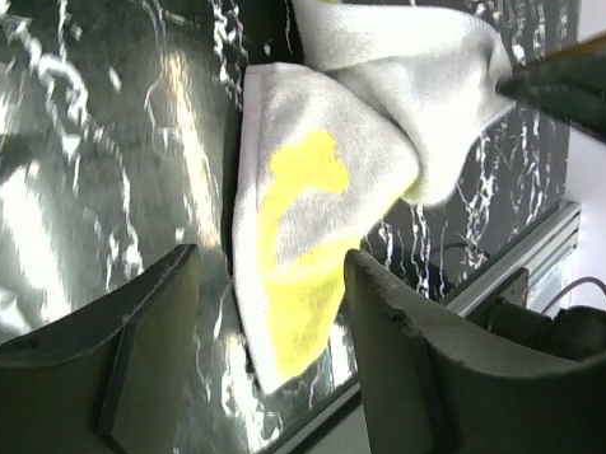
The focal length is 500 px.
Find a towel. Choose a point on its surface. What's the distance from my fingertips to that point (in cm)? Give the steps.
Where the fingertips would meet: pixel (271, 262), depth ~ 14.9 cm
Towel: pixel (373, 123), depth ~ 29.7 cm
Ahead = object depth - fingertip depth = 29.7 - 14.9 = 14.8 cm
Right of the fingertips ~ 5.9 cm
Down from the fingertips ~ -6.4 cm
Total distance = sqrt(ahead**2 + right**2 + down**2) = sqrt(14.8**2 + 5.9**2 + (-6.4)**2) = 17.2 cm
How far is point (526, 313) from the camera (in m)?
0.581
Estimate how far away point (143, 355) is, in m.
0.091
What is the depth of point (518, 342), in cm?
56.0
